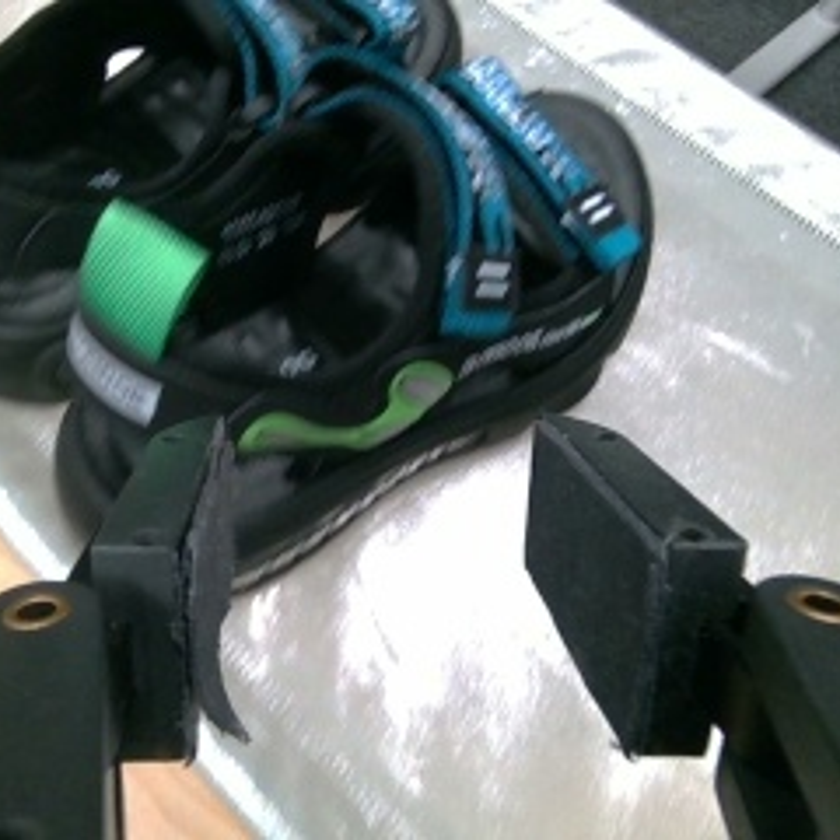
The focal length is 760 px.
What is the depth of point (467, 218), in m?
0.164
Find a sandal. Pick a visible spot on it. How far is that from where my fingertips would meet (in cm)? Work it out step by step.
Where the fingertips would meet: pixel (377, 464), depth ≈ 11.2 cm
Sandal: pixel (376, 344), depth ≈ 16.8 cm
Forward = object depth - fingertip depth = 16.8 - 11.2 = 5.6 cm
Right of the fingertips ≈ 0.4 cm
Down from the fingertips ≈ -2.3 cm
Total distance = sqrt(forward^2 + right^2 + down^2) = sqrt(5.6^2 + 0.4^2 + (-2.3)^2) = 6.1 cm
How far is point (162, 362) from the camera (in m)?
0.146
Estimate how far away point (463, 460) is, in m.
0.212
